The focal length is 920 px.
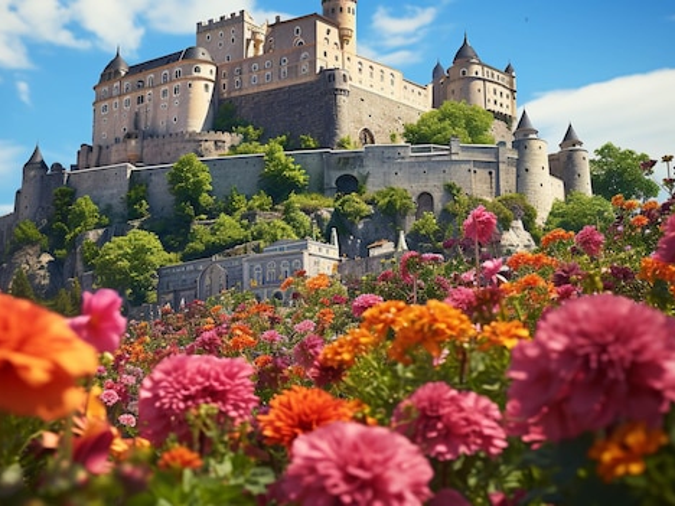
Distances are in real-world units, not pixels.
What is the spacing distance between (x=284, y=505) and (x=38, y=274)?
54.5 m

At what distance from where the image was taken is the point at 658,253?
3162 mm

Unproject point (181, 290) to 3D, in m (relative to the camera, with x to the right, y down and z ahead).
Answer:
(-8.07, 1.93, 47.09)

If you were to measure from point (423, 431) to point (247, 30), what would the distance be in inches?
2551

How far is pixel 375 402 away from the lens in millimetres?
3258

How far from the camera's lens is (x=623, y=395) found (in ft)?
6.56

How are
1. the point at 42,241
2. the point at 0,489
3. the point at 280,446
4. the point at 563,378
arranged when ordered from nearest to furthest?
the point at 0,489 → the point at 563,378 → the point at 280,446 → the point at 42,241

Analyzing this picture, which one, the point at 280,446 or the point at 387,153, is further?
the point at 387,153

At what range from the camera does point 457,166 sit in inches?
2062

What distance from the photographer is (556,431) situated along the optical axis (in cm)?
215

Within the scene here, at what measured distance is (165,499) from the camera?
2.21 metres

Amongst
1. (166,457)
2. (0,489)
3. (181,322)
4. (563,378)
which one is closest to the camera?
(0,489)

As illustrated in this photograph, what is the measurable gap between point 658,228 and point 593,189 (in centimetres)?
5969

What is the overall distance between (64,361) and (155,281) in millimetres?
47837

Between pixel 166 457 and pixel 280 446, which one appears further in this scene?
pixel 280 446

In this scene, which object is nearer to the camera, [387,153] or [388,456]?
[388,456]

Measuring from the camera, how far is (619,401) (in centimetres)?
200

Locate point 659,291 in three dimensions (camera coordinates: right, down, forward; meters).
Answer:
(1.40, 0.17, 4.06)

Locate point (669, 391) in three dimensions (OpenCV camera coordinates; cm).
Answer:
(71, 29, 198)

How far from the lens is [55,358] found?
176 cm

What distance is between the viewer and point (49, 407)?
176 centimetres

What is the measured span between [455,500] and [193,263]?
45.5 metres

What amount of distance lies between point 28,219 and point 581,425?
59.7 meters
